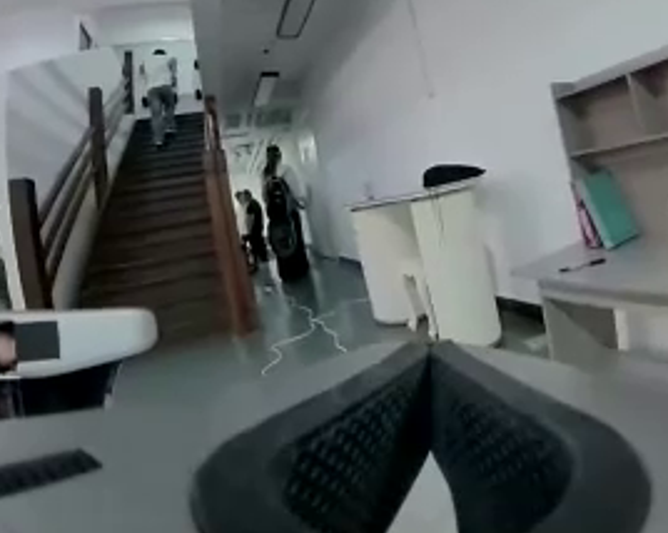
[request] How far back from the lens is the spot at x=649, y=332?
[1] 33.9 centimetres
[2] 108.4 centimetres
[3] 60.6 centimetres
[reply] [2] 108.4 centimetres
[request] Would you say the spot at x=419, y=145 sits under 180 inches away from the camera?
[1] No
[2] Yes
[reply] [2] Yes
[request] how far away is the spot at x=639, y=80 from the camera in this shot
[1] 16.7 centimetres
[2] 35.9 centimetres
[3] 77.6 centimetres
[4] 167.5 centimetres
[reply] [3] 77.6 centimetres
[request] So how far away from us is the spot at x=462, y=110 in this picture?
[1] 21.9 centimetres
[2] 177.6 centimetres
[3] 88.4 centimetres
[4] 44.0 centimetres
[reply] [2] 177.6 centimetres
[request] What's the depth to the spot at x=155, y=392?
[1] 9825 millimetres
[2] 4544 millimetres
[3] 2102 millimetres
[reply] [3] 2102 millimetres
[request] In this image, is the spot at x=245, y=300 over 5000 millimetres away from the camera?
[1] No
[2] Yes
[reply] [1] No
